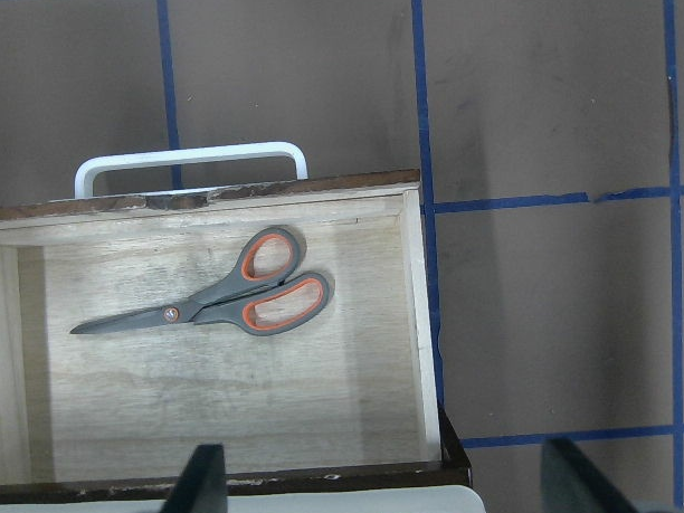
(1) What's the distance from my viewpoint to the point at column 75, row 462?
1: 259 mm
2: 392 mm
3: 593 mm
4: 171 mm
Solution: 2: 392 mm
(2) Need depth of the point at column 357, row 145 from the camera.
1: 249 mm
2: 497 mm
3: 176 mm
4: 351 mm
Solution: 2: 497 mm
(3) Depth to the point at column 345, row 273, please.
1: 239 mm
2: 395 mm
Solution: 2: 395 mm
(4) Distance of the point at column 58, row 283 from the lens?
1: 397 mm
2: 181 mm
3: 82 mm
4: 37 mm
Solution: 1: 397 mm
(5) how far away is the point at column 357, row 145 from the point at column 616, row 328
1: 154 mm
2: 308 mm
3: 218 mm
Solution: 2: 308 mm
